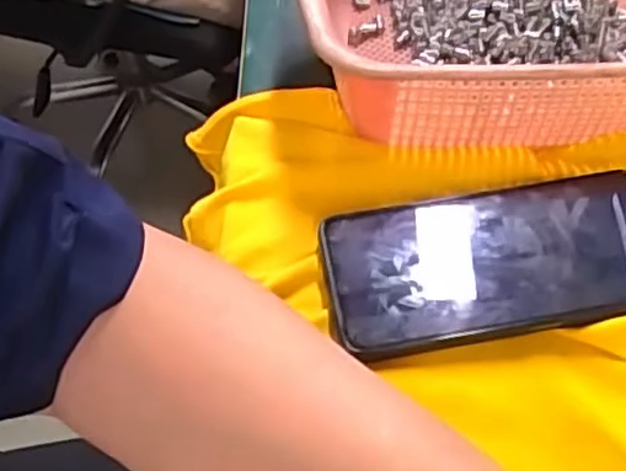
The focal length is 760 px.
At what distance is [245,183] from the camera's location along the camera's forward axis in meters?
0.402

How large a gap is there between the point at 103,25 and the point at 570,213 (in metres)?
0.891

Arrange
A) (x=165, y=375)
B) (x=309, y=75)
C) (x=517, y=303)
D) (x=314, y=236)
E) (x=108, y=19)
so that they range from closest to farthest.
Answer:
(x=165, y=375), (x=517, y=303), (x=314, y=236), (x=309, y=75), (x=108, y=19)

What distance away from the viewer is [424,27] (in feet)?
1.531

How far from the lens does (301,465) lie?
9.40 inches

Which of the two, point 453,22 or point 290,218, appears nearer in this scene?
point 290,218

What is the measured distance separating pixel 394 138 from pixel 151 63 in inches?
45.40

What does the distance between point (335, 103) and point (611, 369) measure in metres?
0.207

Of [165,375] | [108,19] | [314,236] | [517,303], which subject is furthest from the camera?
[108,19]

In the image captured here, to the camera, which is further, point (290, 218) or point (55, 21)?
point (55, 21)

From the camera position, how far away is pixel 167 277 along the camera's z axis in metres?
0.282

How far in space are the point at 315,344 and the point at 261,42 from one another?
0.281 m

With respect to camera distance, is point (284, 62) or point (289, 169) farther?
point (284, 62)

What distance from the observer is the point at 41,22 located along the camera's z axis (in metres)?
1.115

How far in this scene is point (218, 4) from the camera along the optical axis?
107.2 cm

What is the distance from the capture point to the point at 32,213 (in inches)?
10.37

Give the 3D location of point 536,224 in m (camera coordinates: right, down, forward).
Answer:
(0.108, -0.005, 0.365)

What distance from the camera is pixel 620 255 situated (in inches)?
13.79

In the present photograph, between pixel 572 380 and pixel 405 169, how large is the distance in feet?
0.454

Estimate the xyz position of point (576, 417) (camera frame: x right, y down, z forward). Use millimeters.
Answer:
(113, 78, 324)

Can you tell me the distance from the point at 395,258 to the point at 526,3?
22.1 cm

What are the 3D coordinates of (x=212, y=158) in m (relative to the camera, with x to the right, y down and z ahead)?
(-0.059, -0.046, 0.446)

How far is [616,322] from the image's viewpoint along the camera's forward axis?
0.335 meters
